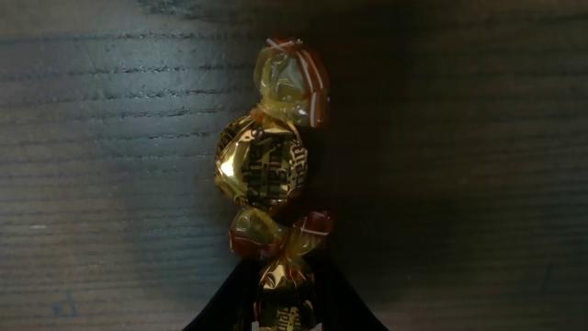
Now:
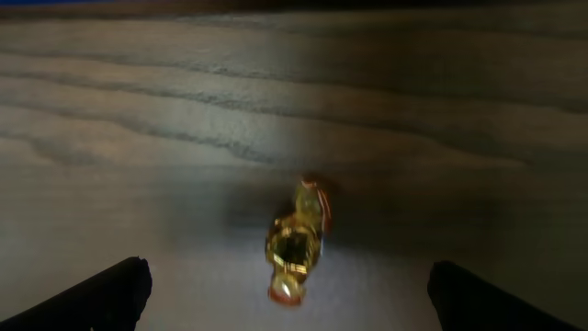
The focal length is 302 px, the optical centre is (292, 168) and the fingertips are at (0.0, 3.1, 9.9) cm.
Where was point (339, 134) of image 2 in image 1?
out of view
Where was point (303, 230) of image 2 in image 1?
[277, 130]
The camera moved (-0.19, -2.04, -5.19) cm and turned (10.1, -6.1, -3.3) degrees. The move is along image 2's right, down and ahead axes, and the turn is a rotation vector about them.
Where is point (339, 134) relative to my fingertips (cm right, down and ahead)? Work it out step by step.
In image 1: out of view, so can't triangulate
Depth by eye: about 12.0 cm
Right of the camera = (x - centre x) * depth / focal length = (339 - 292) * 12.0 / 302 = 1.9 cm
Down from the camera = (y - centre y) * depth / focal length = (134 - 168) * 12.0 / 302 = -1.4 cm
From the fingertips = (right, down, depth) - fingertips = (1.9, -1.4, 12.0) - (0.0, 3.1, 9.9) = (1.9, -4.5, 2.1) cm
Between the fingers? no
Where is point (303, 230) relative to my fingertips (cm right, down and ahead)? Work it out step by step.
In image 1: (277, 130)
Lens distortion: small
Without the rotation = (277, 130) rotated by (-10.1, 6.1, 3.3) degrees = (310, 184)
Shift in y = 184 - 230 = -46 px
Pixels from centre = 184 - 168 = 16 px
Depth = (focal length * move down - pixels from centre * move ahead) / shift = (302 * (-2.04) - 16 * (-5.19)) / (-46) = (-616.08 - (-83.04)) / (-46) = -533.04 / (-46) = 11.6 cm
Right of the camera = (x - centre x) * depth / focal length = (303 - 292) * 11.6 / 302 = 0.4 cm
Down from the camera = (y - centre y) * depth / focal length = (230 - 168) * 11.6 / 302 = 2.4 cm
From the fingertips = (right, down, depth) - fingertips = (0.4, 2.4, 11.6) - (0.0, 3.1, 9.9) = (0.4, -0.7, 1.7) cm
Between the fingers? no
